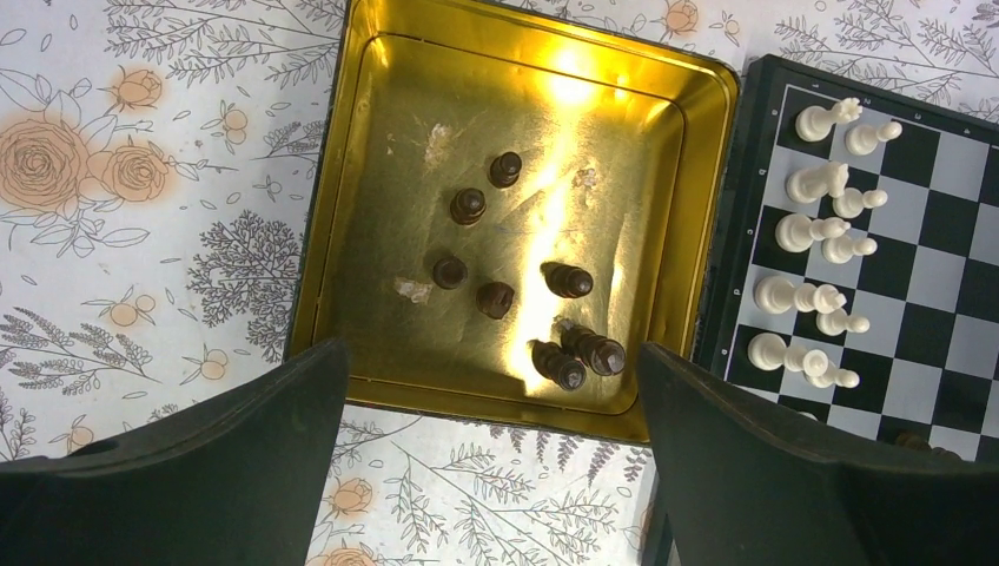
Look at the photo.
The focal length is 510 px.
1. right shift needed to reach the gold tin at <472, 81>? Reply YES or NO.
NO.
2. distance from fingertips to the small dark brown pawn at <556, 364>? Round it. Write numbers in words.
Nine centimetres.
3. How far left/right must the TCP travel to sit in line with the checkered board at <920, 288>? Round it. Write numbers in words.
Right twenty-three centimetres.
4. In gripper-forward terms, how far away is the checkered board at <920, 288> from the tips? Round it. Write numbers in words.
Nine centimetres.
5. How far must the end effector move forward until its tips are level with the gold tin at <472, 81>? Round it. Write numbers in words.
Sixteen centimetres.
